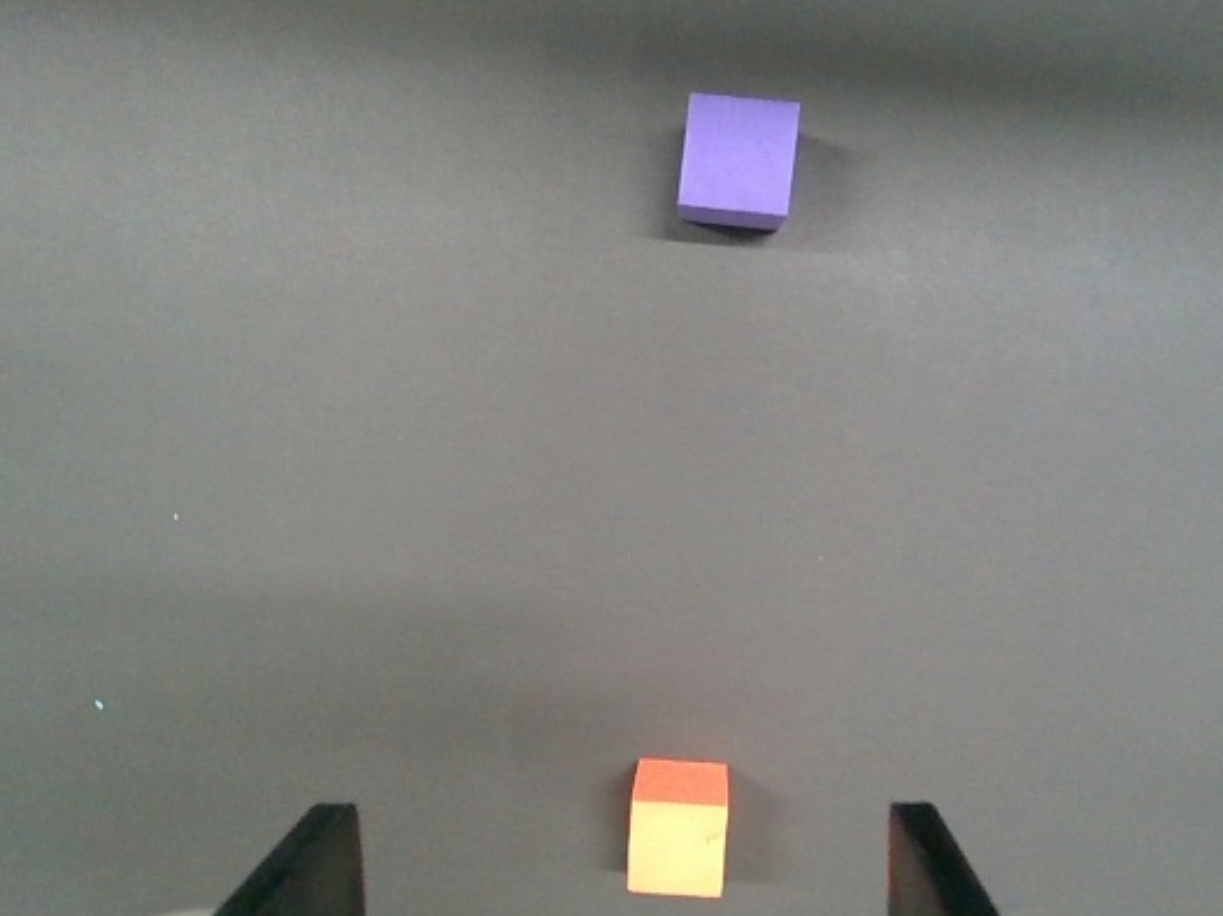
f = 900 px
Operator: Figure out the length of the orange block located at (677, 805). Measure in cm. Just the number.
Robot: 8.3
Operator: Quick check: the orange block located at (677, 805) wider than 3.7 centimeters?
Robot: Yep
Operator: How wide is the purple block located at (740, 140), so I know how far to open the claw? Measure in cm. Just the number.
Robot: 5.9
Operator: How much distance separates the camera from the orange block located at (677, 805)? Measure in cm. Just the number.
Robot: 55.8
